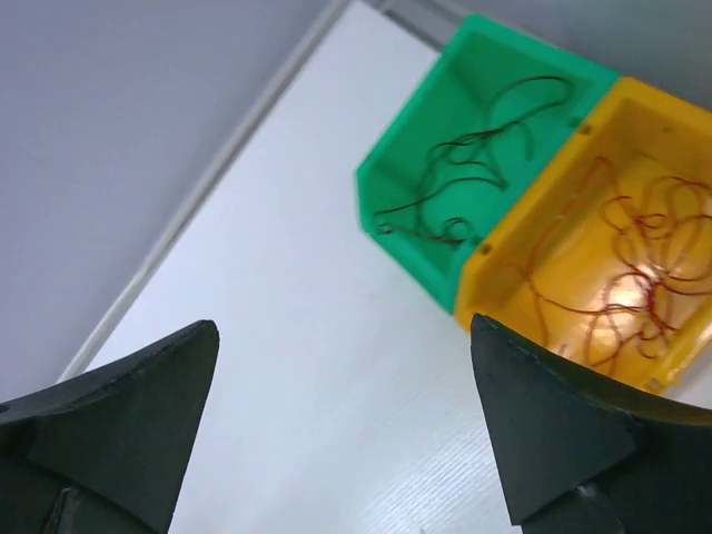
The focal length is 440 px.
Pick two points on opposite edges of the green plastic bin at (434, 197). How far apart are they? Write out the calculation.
Actual size ≈ 17.8 cm
Opposite edges: (393, 256), (543, 44)
Apparent size = √((543 - 393)² + (256 - 44)²) = 260 px
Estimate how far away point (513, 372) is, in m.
0.108
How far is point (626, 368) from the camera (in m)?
0.280
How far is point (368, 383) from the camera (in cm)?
38.9
